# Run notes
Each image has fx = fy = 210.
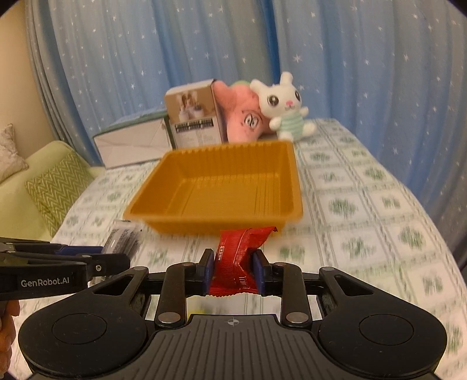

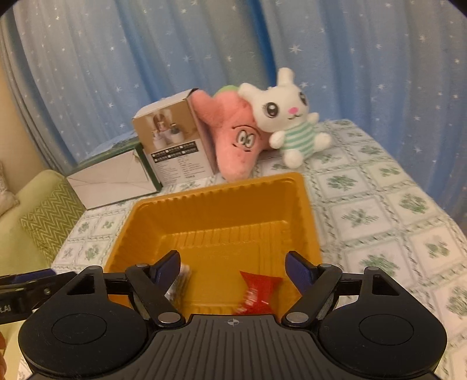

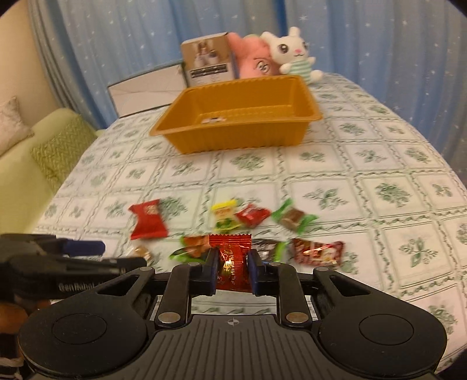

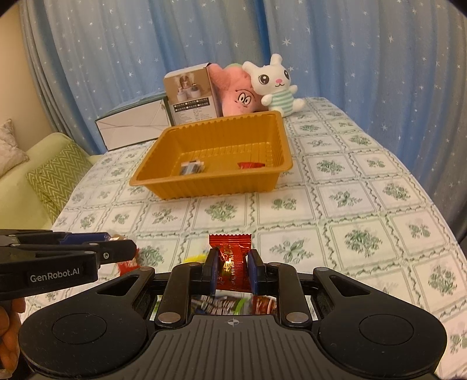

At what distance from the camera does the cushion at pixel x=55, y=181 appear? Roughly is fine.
Estimated at 93 cm.
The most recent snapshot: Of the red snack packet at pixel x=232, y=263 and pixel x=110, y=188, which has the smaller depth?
I'd say the red snack packet at pixel x=232, y=263.
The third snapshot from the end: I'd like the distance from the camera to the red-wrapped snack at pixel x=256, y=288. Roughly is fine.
Estimated at 22 cm.
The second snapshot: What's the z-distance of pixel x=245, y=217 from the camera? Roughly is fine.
Close to 32 cm.
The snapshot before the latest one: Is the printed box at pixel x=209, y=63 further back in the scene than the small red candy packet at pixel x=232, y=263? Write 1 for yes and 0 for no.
1
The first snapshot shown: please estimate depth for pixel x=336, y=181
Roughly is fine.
I'd estimate 39 cm.
